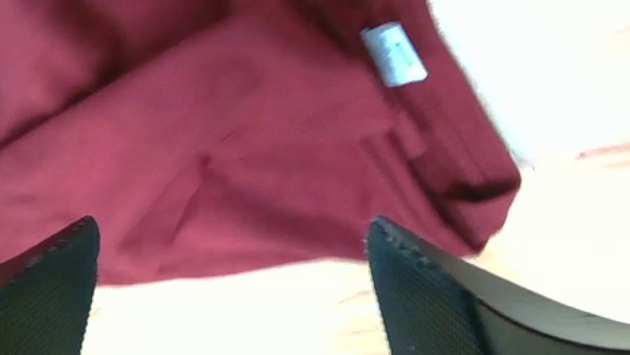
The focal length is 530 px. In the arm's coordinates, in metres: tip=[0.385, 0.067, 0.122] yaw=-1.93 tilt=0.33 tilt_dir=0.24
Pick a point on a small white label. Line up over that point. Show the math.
Small white label: at (393, 52)
Where the gripper would land: (270, 106)
Offset right in the picture ≈ 0.046 m
Offset up in the picture ≈ 0.017 m
Picture right, in the arm's axes = (cos(yaw), sin(yaw)) = (cos(-1.93), sin(-1.93)) = (-0.352, -0.936)
Picture up, in the arm's axes = (-sin(yaw), cos(yaw)) = (0.936, -0.352)
Move = offset right × picture right + offset up × picture up = 0.046 × (-0.352, -0.936) + 0.017 × (0.936, -0.352) = (0.000, -0.049) m
New position = tip + move = (0.385, 0.067) + (0.000, -0.049) = (0.385, 0.018) m
Distance to move = √(0.000² + (-0.049)²) = 0.049 m
Lined up before the move (within 0.02 m)? 0.049 ≥ 0.02, so no
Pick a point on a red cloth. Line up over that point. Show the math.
Red cloth: at (125, 45)
Where the gripper would land: (270, 106)
Offset right in the picture ≈ -0.071 m
Offset up in the picture ≈ 0.009 m
Picture right, in the arm's axes = (cos(yaw), sin(yaw)) = (cos(-1.93), sin(-1.93)) = (-0.352, -0.936)
Picture up, in the arm's axes = (-sin(yaw), cos(yaw)) = (0.936, -0.352)
Move = offset right × picture right + offset up × picture up = -0.071 × (-0.352, -0.936) + 0.009 × (0.936, -0.352) = (0.033, 0.063) m
New position = tip + move = (0.385, 0.067) + (0.033, 0.063) = (0.418, 0.130) m
Distance to move = √(0.033² + 0.063²) = 0.071 m
Lined up before the move (within 0.02 m)? 0.071 ≥ 0.02, so no
